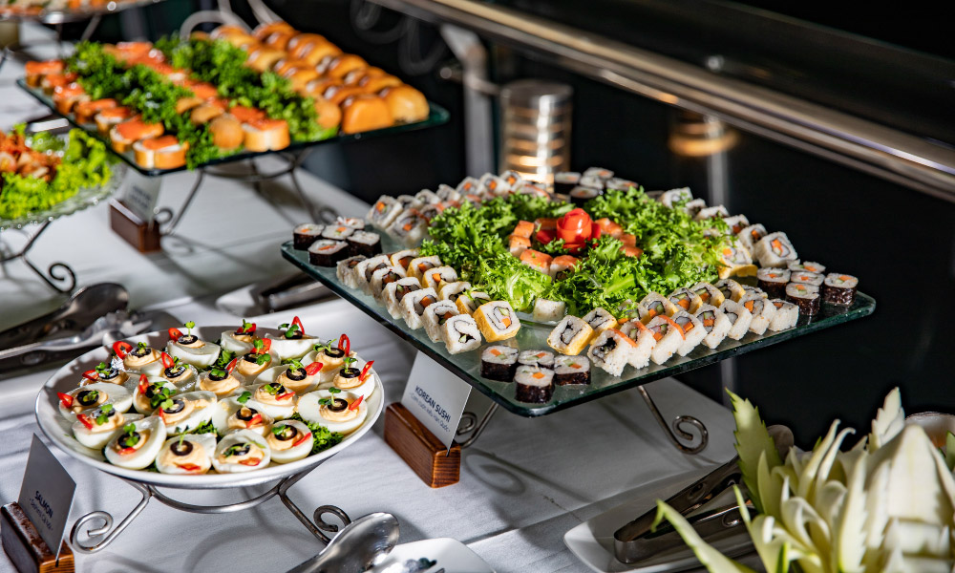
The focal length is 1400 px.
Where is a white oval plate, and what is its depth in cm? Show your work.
Pixel: (170, 480)
Opposite edges: (35, 409), (356, 440)
Size in pixels = √((356 − 35)² + (440 − 409)²) = 322 px
Physical size ≈ 24.2 cm
Depth = focal length × physical size ÷ size in pixels = 1400 × 24.2 ÷ 322 = 105.2 cm
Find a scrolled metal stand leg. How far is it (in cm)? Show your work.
Pixel: (104, 530)
Opposite edges: (73, 547), (151, 493)
Size in pixels = √((151 − 73)² + (547 − 493)²) = 95 px
Physical size ≈ 7.5 cm
Depth = focal length × physical size ÷ size in pixels = 1400 × 7.5 ÷ 95 = 110.5 cm
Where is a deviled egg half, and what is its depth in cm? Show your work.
Pixel: (94, 399)
Opposite edges: (59, 403), (131, 394)
Size in pixels = √((131 − 59)² + (403 − 394)²) = 73 px
Physical size ≈ 5.6 cm
Depth = focal length × physical size ÷ size in pixels = 1400 × 5.6 ÷ 73 = 107.4 cm
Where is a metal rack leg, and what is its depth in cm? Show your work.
Pixel: (678, 428)
Opposite edges: (637, 389), (705, 449)
Size in pixels = √((705 − 637)² + (449 − 389)²) = 91 px
Physical size ≈ 8.2 cm
Depth = focal length × physical size ÷ size in pixels = 1400 × 8.2 ÷ 91 = 126.2 cm
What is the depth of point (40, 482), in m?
1.081
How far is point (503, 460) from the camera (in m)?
1.237
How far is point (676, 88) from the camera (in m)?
1.338
